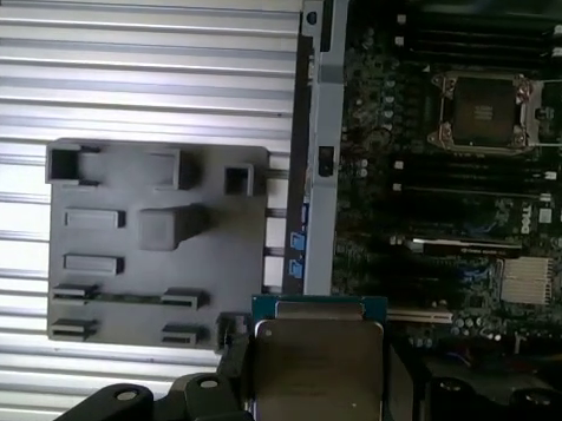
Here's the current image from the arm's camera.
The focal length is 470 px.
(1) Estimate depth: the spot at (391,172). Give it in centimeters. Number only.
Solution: 44.5
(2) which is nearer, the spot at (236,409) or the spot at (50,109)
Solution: spot at (236,409)
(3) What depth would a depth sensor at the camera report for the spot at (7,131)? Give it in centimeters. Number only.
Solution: 47.8
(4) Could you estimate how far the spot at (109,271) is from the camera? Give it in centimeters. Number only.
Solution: 46.4
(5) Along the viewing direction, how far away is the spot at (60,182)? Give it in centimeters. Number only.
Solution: 43.4
